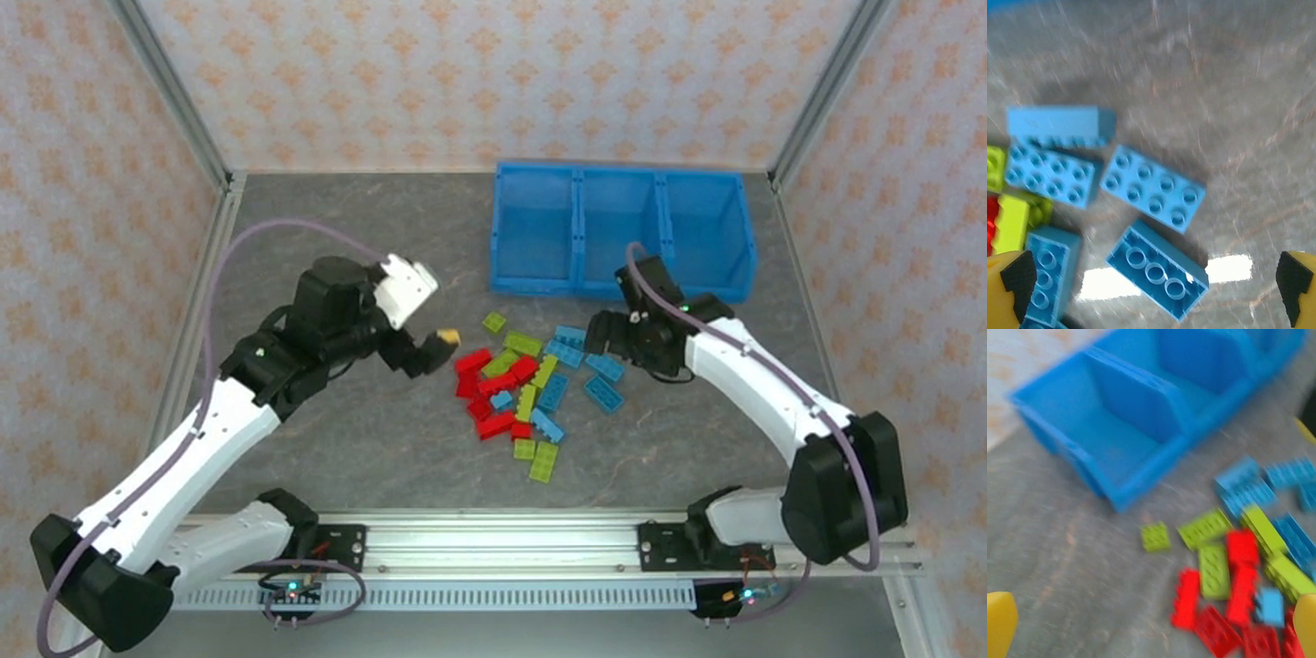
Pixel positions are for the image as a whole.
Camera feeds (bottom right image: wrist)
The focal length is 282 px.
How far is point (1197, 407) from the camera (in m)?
0.504
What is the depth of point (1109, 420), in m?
0.518
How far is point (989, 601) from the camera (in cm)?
8.1
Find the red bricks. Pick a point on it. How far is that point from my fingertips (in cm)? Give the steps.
Where the fingertips would meet: pixel (1154, 605), depth ≈ 9.4 cm
Red bricks: pixel (1211, 615), depth ≈ 30.3 cm
Ahead = object depth - fingertip depth = 30.3 - 9.4 = 20.9 cm
Right of the fingertips ≈ 6.5 cm
Down from the fingertips ≈ 8.9 cm
Distance = √(ahead² + right² + down²) = √(20.9² + 6.5² + 8.9²) = 23.6 cm
